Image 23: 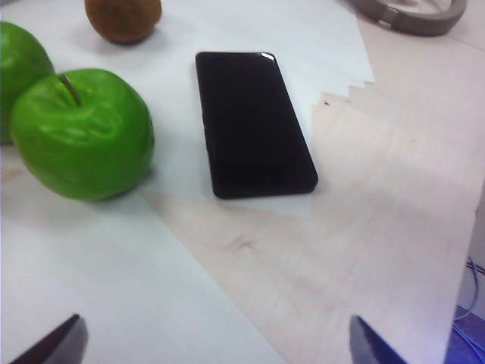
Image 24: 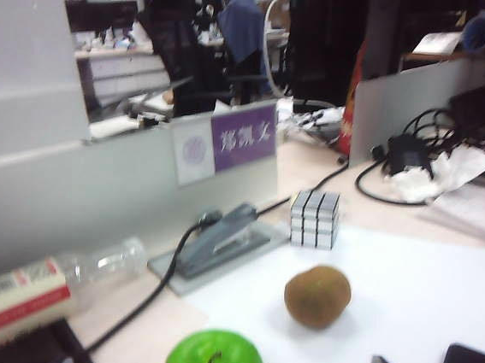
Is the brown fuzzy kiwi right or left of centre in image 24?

right

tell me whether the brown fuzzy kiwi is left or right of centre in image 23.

left

